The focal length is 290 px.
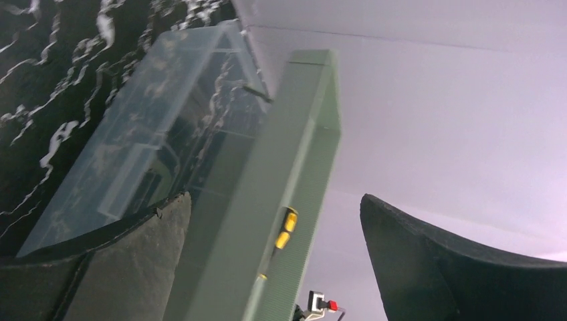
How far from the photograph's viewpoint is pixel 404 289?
96mm

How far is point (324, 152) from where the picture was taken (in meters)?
0.464

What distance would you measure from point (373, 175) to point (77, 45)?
86.9 centimetres

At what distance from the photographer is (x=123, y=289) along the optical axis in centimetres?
8.5

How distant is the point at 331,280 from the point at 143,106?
0.945 metres

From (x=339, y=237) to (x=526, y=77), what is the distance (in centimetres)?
79.4

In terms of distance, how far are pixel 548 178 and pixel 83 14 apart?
933 mm

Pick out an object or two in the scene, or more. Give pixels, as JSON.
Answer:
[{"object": "green tray", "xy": [295, 168]}]

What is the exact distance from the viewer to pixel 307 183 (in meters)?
0.450

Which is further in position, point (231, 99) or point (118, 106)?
point (231, 99)

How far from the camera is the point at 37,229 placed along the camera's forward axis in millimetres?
277

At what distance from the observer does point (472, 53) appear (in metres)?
0.455

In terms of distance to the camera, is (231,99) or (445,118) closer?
(231,99)

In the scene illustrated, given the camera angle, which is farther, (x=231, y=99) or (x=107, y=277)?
(x=231, y=99)

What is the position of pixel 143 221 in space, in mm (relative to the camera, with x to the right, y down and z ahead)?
(-47, 20, 100)

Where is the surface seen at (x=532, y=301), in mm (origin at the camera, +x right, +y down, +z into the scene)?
(46, 25, 52)

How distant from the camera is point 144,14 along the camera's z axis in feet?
1.117

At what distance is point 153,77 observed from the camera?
0.330 m
